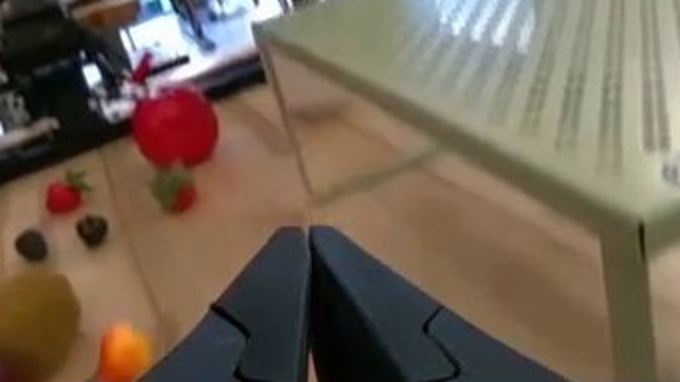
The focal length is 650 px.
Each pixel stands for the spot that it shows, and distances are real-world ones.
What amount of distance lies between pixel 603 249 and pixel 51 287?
31.3cm

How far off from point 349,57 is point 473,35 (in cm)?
5.7

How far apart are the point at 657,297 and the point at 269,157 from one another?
32.2 centimetres

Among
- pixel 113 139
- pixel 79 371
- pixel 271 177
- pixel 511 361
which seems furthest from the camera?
pixel 113 139

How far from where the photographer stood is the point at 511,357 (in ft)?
0.223

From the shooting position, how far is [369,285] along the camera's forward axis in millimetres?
84

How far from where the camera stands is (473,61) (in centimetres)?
26.7

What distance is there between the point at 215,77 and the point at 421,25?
459mm

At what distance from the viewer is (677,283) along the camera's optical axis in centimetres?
33.3

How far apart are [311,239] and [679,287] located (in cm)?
28.3

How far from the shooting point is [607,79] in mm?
224

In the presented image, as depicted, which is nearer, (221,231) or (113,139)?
(221,231)

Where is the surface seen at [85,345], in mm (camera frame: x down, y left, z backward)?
(94, 155, -385)

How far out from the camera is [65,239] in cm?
51.4

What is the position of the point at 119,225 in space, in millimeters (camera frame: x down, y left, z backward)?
(28, 180, -514)

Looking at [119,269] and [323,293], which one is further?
[119,269]

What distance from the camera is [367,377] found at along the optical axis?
75mm

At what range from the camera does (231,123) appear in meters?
0.656

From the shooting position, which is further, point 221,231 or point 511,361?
point 221,231

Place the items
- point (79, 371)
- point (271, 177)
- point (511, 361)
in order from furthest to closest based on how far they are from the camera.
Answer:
1. point (271, 177)
2. point (79, 371)
3. point (511, 361)

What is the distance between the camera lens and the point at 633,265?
0.170 m

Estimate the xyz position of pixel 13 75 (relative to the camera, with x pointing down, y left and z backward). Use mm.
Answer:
(-118, 336, -627)

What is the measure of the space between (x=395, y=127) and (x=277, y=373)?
1.635 ft
